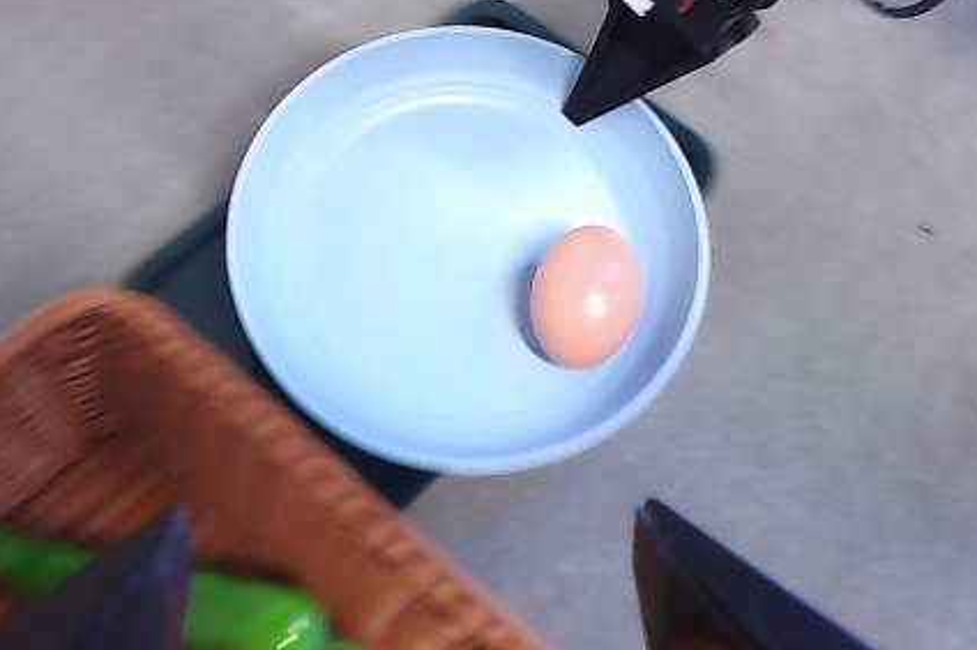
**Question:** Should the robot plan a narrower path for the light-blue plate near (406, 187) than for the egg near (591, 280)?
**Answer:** no

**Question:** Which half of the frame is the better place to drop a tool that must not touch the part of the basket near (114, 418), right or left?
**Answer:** right

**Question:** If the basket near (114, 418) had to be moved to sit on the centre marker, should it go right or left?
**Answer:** right

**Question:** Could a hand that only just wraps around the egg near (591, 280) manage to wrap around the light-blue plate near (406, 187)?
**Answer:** no

